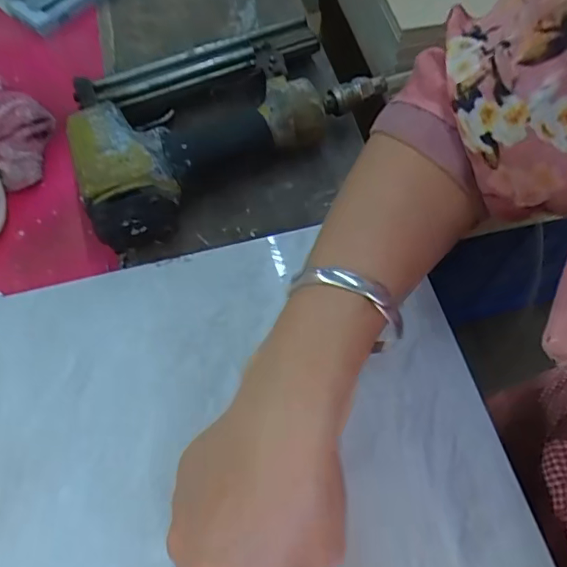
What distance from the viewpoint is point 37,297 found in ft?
1.198

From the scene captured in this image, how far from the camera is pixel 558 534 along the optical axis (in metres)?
0.324

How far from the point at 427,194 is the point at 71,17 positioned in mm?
442

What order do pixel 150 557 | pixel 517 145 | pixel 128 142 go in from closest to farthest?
pixel 517 145, pixel 150 557, pixel 128 142

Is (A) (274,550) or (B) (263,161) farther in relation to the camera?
(B) (263,161)

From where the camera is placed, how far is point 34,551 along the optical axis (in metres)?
0.294

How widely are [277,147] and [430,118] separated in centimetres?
16.7

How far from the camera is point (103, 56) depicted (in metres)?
0.495

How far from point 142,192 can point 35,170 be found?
12.9 cm

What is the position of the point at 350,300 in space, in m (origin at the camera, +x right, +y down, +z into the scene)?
(0.031, 0.008, 0.236)

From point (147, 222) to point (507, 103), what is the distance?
0.795 ft

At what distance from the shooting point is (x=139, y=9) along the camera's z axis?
1.733ft

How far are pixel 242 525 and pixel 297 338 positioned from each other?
0.267ft

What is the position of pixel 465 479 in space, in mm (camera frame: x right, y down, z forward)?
(109, 117, 310)

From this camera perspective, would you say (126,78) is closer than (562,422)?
No

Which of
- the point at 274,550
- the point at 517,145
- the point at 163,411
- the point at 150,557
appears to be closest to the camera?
the point at 274,550

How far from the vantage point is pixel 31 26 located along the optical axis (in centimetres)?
51.0

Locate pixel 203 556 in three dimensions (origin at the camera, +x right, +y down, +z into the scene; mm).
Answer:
(-34, 116, 221)

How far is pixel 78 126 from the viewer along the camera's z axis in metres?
0.379

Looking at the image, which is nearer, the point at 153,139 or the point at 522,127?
the point at 522,127

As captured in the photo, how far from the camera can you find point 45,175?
0.427 m

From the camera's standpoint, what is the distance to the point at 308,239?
38.3cm

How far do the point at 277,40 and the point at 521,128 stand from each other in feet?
0.951
